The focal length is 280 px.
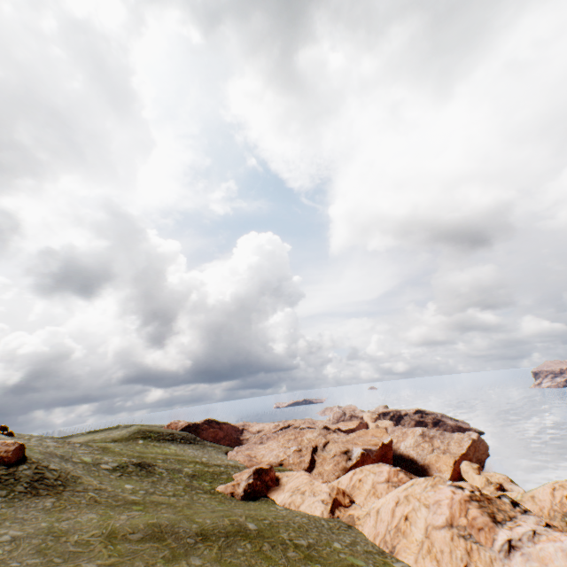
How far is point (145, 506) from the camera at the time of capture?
82.2 ft

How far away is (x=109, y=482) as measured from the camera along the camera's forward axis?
28.6 m

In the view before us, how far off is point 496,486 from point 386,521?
4252 centimetres

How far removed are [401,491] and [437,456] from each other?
167 feet

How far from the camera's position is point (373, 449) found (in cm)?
5791

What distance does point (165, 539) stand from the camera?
63.2 ft

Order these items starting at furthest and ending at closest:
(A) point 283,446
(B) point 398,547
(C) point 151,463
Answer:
(A) point 283,446 > (C) point 151,463 > (B) point 398,547

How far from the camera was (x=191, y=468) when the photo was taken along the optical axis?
44094 mm

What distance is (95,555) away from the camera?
1608cm

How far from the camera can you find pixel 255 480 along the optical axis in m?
39.5

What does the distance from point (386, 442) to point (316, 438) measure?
51.6ft

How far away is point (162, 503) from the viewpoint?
26.8 meters

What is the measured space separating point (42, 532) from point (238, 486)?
2456 cm

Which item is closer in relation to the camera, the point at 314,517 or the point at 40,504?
the point at 40,504

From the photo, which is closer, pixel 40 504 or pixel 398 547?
pixel 40 504

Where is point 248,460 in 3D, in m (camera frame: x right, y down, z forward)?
(-6.98, 35.24, 56.53)

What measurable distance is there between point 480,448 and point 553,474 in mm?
13259

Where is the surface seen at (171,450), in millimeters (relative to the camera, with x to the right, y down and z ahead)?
(-22607, 33687, 57188)

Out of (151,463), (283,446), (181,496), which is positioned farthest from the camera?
(283,446)

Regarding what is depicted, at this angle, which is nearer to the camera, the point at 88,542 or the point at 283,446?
the point at 88,542

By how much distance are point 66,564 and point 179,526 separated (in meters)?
8.28

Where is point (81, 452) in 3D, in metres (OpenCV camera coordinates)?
(-29.10, 24.26, 40.75)

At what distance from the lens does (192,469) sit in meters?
43.6
